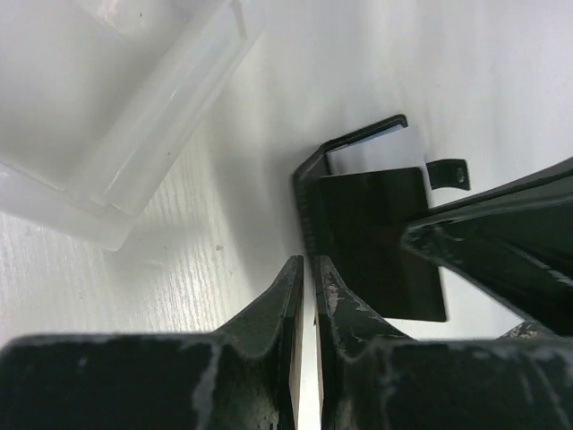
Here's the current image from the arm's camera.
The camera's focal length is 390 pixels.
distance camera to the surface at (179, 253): 19.7cm.
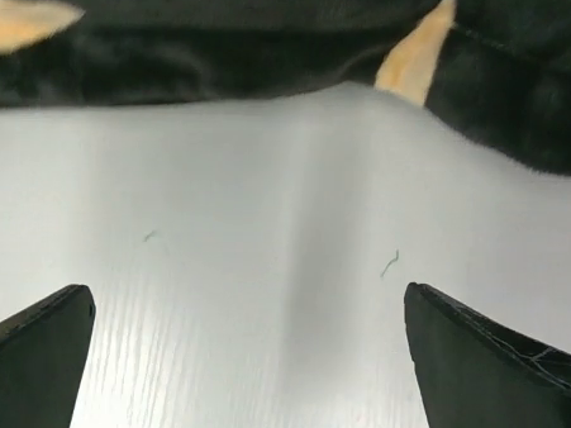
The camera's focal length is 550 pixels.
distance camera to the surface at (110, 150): 32.1cm.
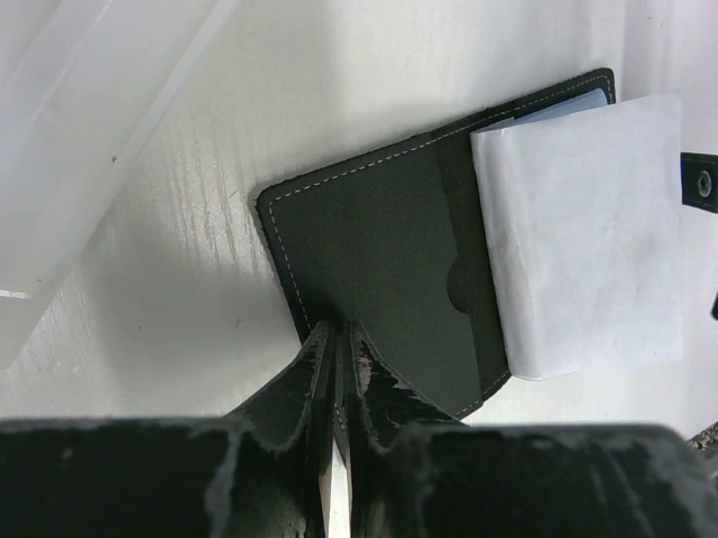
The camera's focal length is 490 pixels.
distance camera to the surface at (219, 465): 3.1cm.
